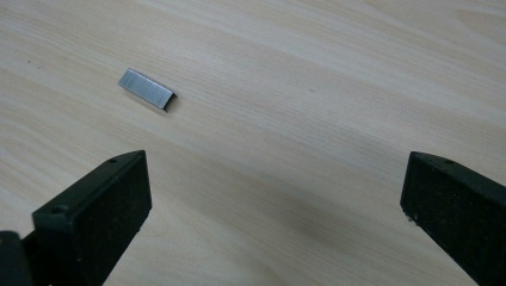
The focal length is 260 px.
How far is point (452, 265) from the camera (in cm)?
13.1
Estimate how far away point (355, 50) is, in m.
0.159
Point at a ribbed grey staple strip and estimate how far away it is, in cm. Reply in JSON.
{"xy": [136, 82], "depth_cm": 16.0}
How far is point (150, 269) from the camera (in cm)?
14.3
